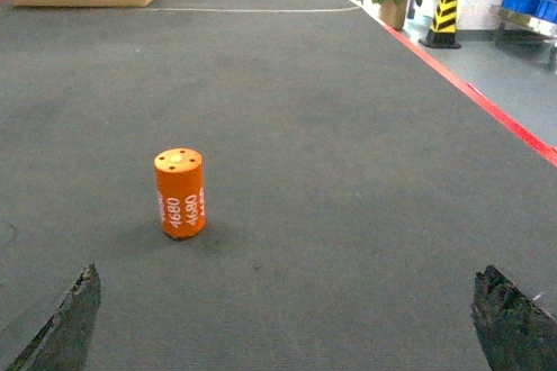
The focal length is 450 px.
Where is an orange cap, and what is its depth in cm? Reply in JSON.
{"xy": [179, 192], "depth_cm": 41.3}
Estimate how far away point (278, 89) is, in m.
0.82
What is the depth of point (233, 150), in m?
0.61
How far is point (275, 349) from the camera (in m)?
0.33
